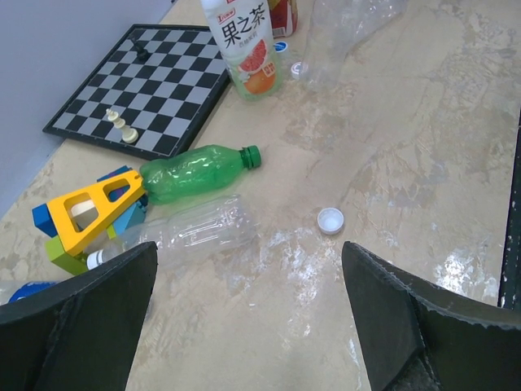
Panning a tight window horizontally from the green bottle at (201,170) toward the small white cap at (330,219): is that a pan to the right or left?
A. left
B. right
B. right

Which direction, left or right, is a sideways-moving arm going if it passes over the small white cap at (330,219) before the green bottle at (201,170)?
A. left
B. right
A. left

